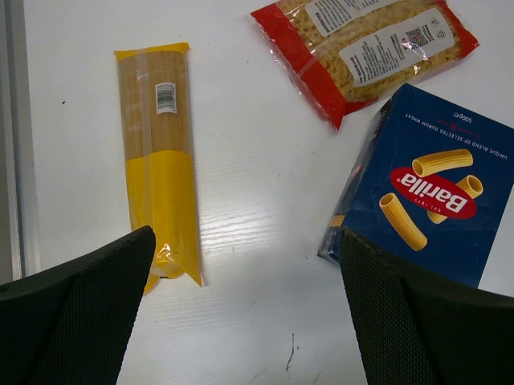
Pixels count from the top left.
- jaw tips to the box at pixel (427,192) forward along the tool axis: 11.6 cm
- TCP to the long narrow yellow spaghetti bag at pixel (152,74) along tool axis: 26.0 cm
- left or right from the gripper to the long narrow yellow spaghetti bag at pixel (152,74): Left
